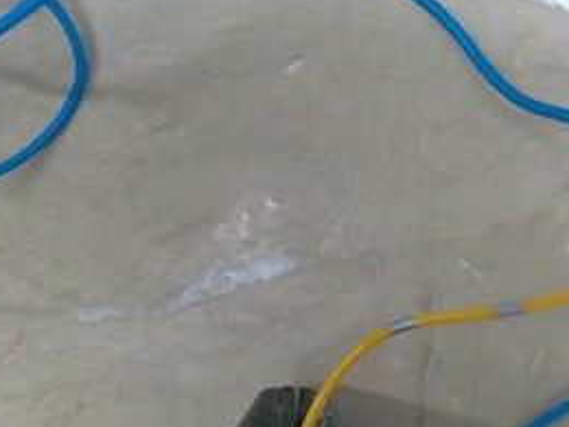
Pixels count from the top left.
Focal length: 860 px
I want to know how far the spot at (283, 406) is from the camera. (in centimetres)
12.9 centimetres.
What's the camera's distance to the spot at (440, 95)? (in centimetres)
13.9 centimetres.
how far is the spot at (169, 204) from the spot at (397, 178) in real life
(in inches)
1.6 inches.
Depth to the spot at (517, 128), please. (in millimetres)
137 millimetres.
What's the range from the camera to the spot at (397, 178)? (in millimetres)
143 millimetres.
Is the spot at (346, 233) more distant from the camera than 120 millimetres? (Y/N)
Y.
